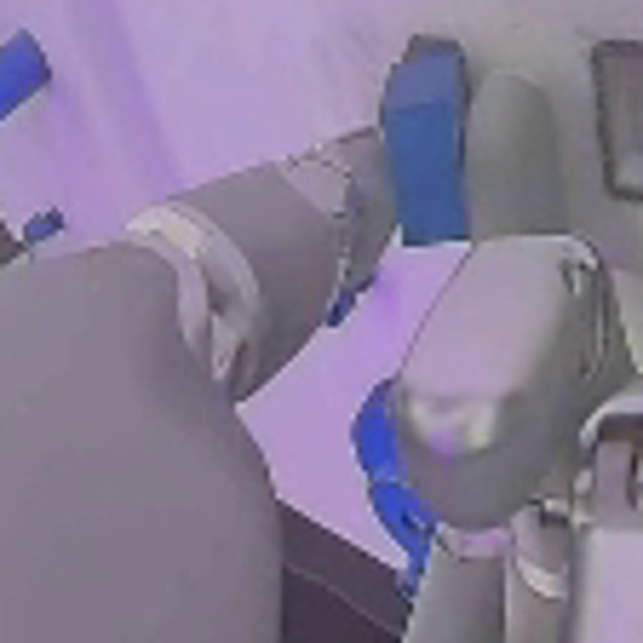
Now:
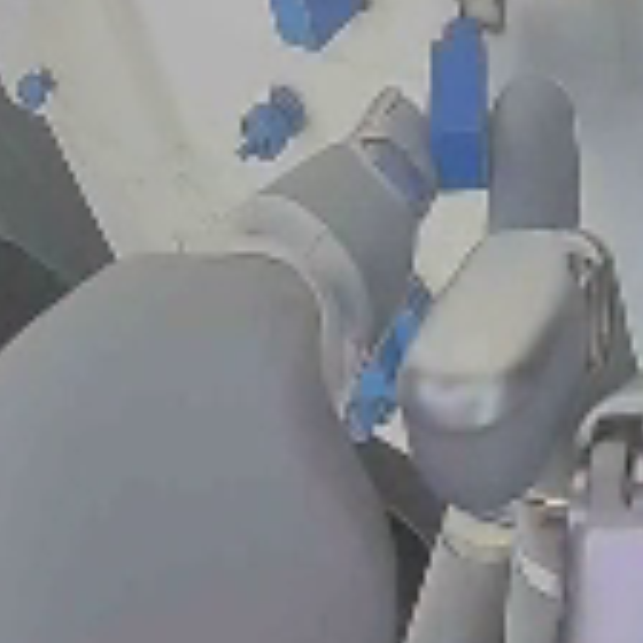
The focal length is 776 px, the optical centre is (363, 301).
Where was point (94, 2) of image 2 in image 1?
[120, 148]
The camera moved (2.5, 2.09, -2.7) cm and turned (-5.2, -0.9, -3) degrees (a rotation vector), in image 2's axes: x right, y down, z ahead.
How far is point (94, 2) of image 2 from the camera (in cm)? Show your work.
In image 1: (120, 148)
Lens distortion: too large to triangulate
Estimated depth ≈ 24.8 cm
